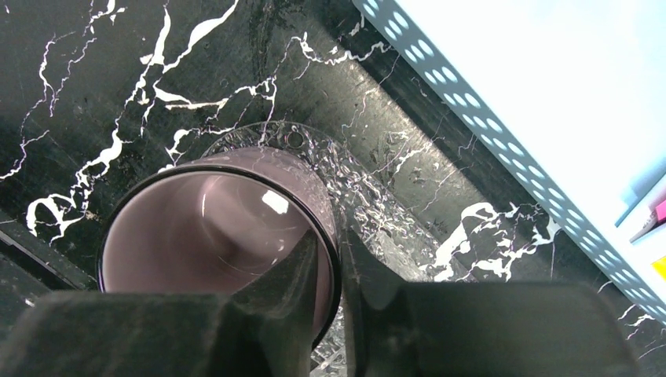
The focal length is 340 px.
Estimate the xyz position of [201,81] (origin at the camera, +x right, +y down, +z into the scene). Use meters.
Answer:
(-0.075, -0.063, 0.193)

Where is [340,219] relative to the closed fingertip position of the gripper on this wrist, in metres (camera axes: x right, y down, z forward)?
(0.012, 0.000, 0.063)

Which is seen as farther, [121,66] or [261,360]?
[121,66]

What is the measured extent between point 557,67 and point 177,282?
229 mm

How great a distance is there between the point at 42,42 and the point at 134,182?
3.55 inches

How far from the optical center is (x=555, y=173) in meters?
0.122

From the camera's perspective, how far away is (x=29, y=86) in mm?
194

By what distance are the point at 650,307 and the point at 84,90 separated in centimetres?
34.0

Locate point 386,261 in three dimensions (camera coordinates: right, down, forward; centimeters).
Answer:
(3.4, 4.5, 21.9)

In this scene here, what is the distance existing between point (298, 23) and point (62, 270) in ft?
0.731

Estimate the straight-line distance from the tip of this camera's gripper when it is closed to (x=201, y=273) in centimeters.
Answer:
6.4

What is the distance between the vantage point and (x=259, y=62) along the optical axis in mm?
191

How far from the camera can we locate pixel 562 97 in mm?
193

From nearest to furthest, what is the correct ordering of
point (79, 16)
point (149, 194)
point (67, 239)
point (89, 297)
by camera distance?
point (89, 297) → point (149, 194) → point (79, 16) → point (67, 239)

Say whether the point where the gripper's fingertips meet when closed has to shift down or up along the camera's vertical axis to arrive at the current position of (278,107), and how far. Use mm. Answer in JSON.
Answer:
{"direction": "up", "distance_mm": 66}

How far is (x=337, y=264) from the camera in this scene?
12.2 centimetres

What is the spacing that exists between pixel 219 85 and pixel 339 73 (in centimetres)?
6.9

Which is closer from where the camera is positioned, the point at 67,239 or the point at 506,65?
the point at 506,65

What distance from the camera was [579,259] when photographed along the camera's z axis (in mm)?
220

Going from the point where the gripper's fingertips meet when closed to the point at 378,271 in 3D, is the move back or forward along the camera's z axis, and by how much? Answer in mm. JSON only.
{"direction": "back", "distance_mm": 55}

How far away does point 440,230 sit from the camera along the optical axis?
0.215m

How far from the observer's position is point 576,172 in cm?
20.3

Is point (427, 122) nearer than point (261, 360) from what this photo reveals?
No

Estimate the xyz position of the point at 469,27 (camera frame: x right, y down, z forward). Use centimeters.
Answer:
(7.4, -8.9, 18.4)

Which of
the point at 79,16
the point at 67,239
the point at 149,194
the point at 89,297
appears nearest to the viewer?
the point at 89,297

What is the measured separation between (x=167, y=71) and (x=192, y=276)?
0.116m

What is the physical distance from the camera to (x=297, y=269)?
95mm
